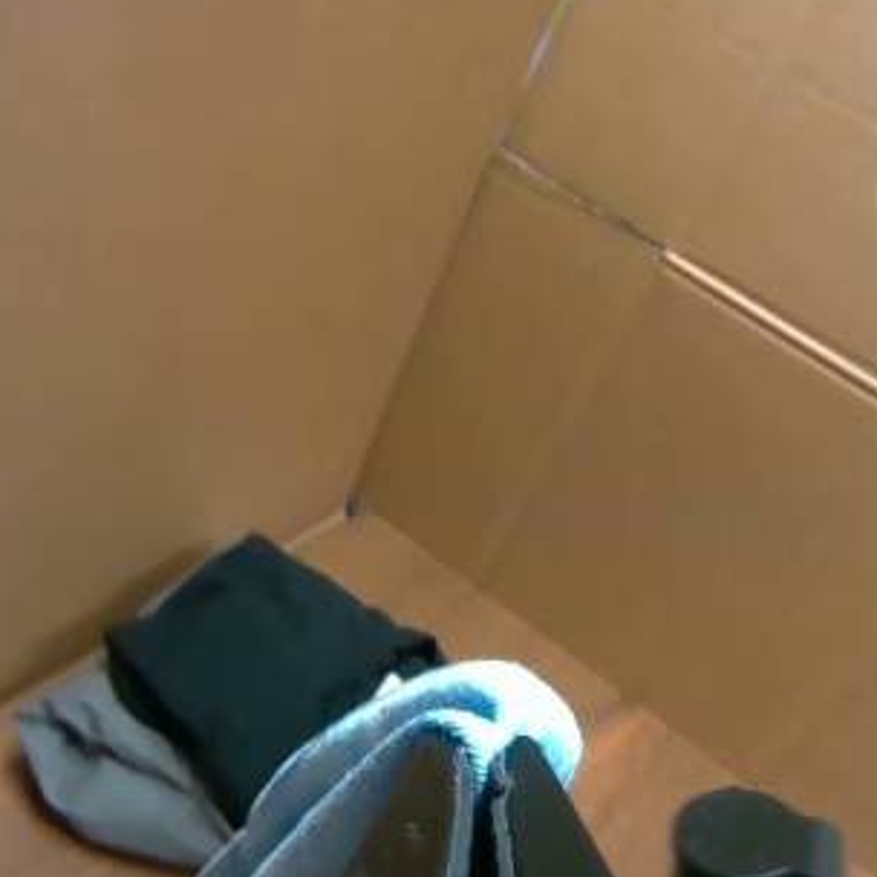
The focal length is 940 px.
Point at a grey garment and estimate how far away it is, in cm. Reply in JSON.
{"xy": [119, 783], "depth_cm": 66.9}
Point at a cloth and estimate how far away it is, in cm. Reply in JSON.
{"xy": [261, 653], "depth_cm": 68.5}
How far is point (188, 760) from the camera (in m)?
0.67
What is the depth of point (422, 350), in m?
1.07
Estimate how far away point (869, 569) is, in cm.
89.2
